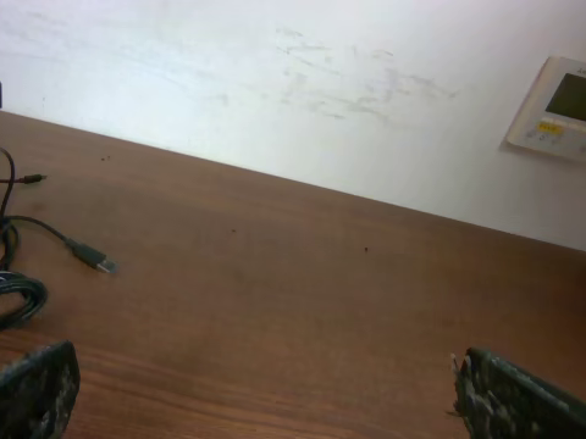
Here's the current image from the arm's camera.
Input: Work out which of the thermostat at (585, 109) and the spot at pixel (292, 401) is closer to the camera.
Output: The spot at pixel (292, 401).
Input: Tell me: the spot at pixel (392, 261) or the spot at pixel (320, 332), which is nearer the camera?
Output: The spot at pixel (320, 332).
Input: If I'm looking through this camera, how far away is the spot at pixel (551, 256)? A rough figure will do.
Output: 639 mm.
Input: Depth to the white wall at (250, 84), please. A rough figure will do.
Output: 562 mm.
Input: The spot at pixel (381, 61) nearer to the lens than the spot at pixel (574, 201)?
Output: Yes.
Input: What's the depth to the spot at pixel (558, 206)? A rough figure will do.
Output: 653 mm.
Input: Estimate the real-world distance between the thermostat at (585, 109) and the spot at pixel (292, 401). A rough figure will do.
Output: 570 mm.
